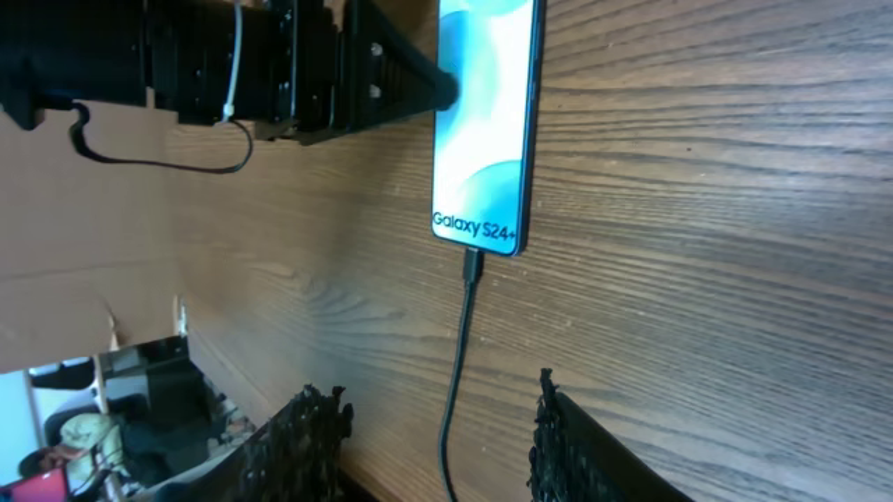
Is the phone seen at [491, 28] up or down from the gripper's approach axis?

up

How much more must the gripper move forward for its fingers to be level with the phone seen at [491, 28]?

21 centimetres

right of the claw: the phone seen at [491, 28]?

yes

